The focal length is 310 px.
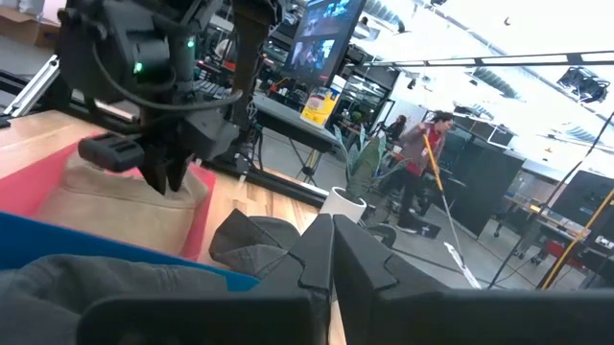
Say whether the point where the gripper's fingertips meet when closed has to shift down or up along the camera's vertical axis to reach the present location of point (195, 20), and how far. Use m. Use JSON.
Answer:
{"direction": "up", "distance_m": 0.163}

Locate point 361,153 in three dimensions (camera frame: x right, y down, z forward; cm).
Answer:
(12.8, -4.6, 69.5)

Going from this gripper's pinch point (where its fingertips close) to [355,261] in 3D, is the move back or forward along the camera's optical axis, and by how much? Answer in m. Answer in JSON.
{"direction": "back", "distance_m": 0.035}

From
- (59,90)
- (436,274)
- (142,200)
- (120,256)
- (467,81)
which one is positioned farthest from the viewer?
(467,81)

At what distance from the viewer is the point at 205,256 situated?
0.42 m

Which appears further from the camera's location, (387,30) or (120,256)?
(387,30)

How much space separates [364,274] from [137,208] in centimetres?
33.3

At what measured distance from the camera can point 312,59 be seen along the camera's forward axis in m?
1.22

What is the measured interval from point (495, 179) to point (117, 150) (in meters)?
4.88

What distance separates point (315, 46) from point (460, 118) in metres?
4.15

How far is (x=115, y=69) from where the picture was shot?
9.80 inches

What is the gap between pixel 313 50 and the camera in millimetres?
1236

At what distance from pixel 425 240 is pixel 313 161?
327.7 cm

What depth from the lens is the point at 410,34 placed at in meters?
4.72

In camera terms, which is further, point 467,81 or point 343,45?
point 467,81

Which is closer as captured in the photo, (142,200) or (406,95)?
(142,200)

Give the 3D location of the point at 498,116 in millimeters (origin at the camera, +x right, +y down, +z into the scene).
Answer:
(2819, -840, 4462)

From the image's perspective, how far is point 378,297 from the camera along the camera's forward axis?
60 mm

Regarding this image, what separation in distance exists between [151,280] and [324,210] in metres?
0.54

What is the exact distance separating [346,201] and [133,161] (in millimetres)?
504

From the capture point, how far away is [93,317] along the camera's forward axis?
3.5 cm

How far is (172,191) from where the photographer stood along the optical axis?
0.41 m

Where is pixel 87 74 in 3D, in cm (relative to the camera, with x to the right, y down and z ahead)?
(-17.8, -8.3, 25.3)

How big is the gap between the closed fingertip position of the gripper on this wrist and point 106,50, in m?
0.24

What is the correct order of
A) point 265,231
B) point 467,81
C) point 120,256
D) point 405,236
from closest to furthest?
point 120,256, point 265,231, point 405,236, point 467,81

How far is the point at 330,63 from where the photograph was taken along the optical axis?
3.521ft

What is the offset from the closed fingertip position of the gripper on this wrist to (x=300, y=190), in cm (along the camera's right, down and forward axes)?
(-1.9, 2.4, 73.2)
